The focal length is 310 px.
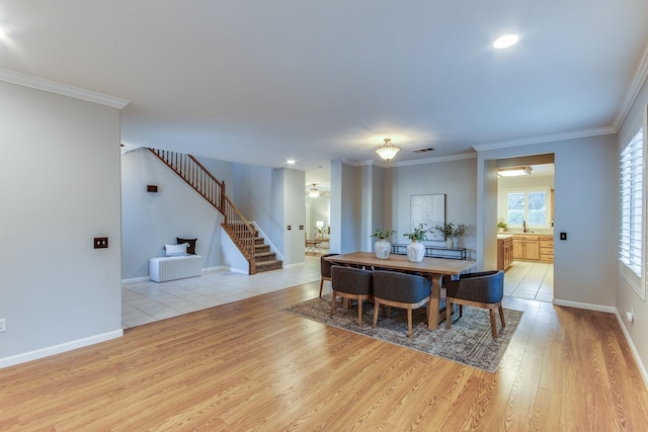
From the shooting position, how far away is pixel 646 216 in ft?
8.26

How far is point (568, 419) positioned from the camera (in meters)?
2.03

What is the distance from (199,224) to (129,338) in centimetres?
436

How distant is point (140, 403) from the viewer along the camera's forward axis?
2.22 metres

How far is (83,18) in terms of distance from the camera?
1937 mm

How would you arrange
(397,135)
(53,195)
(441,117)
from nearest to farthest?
(53,195) < (441,117) < (397,135)

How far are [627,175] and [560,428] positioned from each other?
2939mm

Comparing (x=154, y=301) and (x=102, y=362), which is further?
(x=154, y=301)

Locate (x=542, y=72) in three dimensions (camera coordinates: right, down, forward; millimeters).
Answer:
(1856, -1223, 2605)

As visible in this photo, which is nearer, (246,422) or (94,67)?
(246,422)

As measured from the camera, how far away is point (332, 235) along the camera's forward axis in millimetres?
6648

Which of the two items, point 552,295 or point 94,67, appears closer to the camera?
point 94,67

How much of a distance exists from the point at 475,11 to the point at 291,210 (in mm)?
6673

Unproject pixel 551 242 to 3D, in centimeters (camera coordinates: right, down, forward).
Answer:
(619, 72, 834)

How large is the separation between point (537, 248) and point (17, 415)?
10.3m

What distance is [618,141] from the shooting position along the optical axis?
4039mm

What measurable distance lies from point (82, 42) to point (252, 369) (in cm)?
287

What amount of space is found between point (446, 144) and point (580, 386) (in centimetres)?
378

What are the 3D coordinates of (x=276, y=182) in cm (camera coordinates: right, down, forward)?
(-126, -89, 820)

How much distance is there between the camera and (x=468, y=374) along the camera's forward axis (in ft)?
8.53

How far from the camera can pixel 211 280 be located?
6414mm

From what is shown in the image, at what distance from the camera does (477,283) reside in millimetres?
3354

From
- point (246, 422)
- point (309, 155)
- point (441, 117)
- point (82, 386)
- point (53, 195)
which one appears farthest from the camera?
point (309, 155)
